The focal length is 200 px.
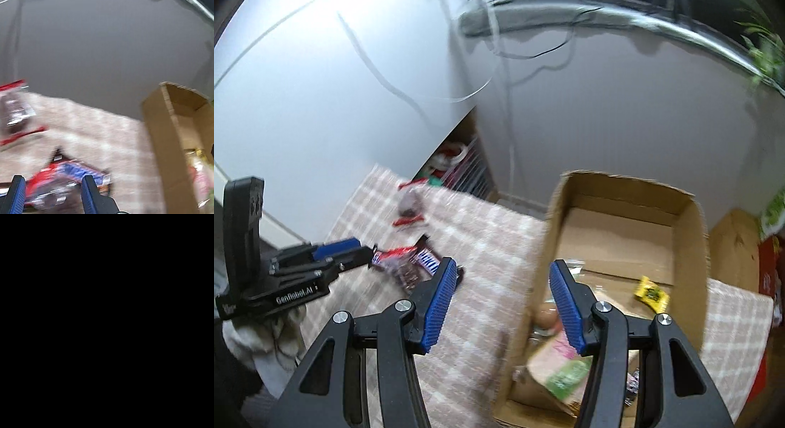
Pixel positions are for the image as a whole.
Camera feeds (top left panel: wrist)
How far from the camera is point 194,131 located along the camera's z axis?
0.39 meters

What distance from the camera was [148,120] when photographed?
30.1 cm

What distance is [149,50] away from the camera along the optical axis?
2.266 ft

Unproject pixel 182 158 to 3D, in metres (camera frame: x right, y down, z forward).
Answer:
(0.101, 0.061, 0.234)

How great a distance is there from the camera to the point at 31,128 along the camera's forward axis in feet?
0.64

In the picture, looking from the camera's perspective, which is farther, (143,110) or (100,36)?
(100,36)

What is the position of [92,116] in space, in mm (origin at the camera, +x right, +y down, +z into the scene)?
(-20, 13, 275)

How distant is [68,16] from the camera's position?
55.4 cm

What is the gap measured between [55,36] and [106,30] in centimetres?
16.8

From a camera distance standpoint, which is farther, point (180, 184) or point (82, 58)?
point (82, 58)

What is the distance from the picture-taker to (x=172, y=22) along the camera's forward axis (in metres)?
0.60

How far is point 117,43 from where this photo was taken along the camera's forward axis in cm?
65.7

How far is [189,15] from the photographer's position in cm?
58.1

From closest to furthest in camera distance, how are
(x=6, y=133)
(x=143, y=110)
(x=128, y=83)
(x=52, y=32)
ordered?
(x=6, y=133), (x=143, y=110), (x=52, y=32), (x=128, y=83)

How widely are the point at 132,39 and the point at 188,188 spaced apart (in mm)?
539

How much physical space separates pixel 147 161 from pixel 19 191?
21.9 centimetres

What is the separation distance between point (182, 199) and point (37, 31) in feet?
1.96
